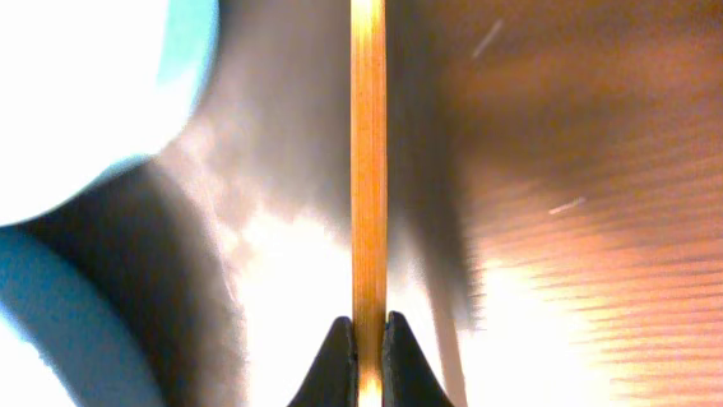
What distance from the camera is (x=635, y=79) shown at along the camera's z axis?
0.117 m

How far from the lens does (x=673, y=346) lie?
12.6 centimetres

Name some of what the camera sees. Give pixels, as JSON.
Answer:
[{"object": "wooden chopstick", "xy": [367, 139]}]

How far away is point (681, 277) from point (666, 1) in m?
0.079

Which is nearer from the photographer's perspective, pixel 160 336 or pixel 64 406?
pixel 64 406

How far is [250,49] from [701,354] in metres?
0.168

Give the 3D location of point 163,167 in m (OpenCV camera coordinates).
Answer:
(-0.069, -0.013, 0.144)

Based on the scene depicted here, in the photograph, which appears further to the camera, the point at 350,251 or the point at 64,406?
the point at 350,251

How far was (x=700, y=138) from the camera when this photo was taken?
116 millimetres

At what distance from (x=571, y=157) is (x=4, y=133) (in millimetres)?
150

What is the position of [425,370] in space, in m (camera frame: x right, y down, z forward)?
(0.011, 0.028, 0.069)

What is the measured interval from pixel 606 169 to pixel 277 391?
0.433ft

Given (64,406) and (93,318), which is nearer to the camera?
(64,406)

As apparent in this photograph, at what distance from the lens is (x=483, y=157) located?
5.01 inches

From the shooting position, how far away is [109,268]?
0.154 m

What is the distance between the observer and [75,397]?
102mm

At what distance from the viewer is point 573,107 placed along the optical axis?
0.121 m

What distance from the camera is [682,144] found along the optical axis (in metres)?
0.117
